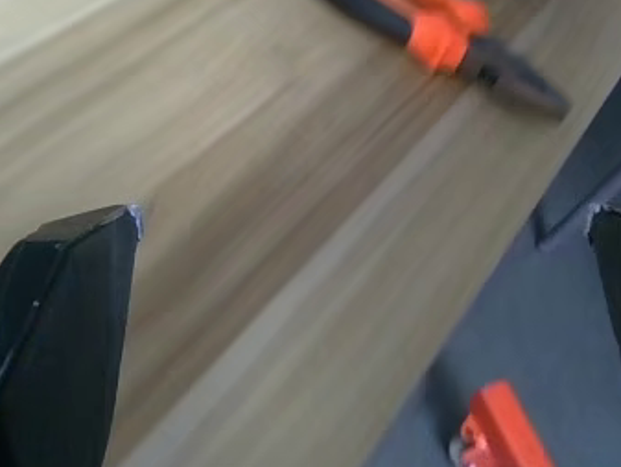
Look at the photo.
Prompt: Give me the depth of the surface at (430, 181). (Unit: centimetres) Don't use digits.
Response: Twenty-nine centimetres.

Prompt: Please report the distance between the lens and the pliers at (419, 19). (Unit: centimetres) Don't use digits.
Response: Thirty-two centimetres.

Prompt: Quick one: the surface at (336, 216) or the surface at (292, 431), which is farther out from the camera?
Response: The surface at (336, 216).

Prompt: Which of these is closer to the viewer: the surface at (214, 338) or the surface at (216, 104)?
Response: The surface at (214, 338).

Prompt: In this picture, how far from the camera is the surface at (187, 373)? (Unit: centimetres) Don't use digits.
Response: Twenty-three centimetres.

